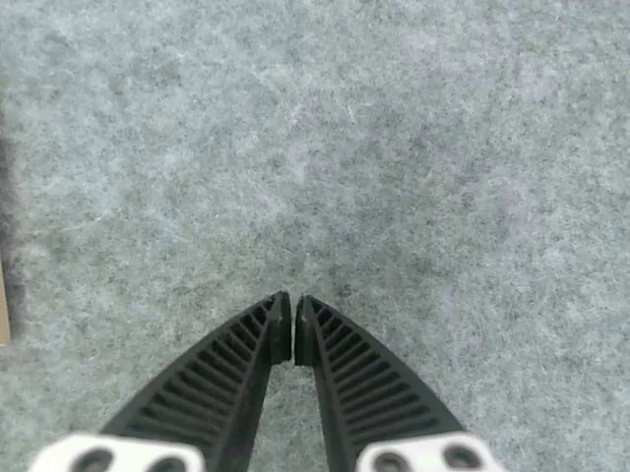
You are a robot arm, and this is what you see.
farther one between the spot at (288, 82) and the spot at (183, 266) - the spot at (288, 82)
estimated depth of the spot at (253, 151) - 174 mm
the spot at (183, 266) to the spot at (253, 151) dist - 52 mm
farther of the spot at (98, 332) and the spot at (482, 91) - the spot at (482, 91)
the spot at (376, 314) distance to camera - 167 mm
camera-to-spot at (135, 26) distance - 180 mm
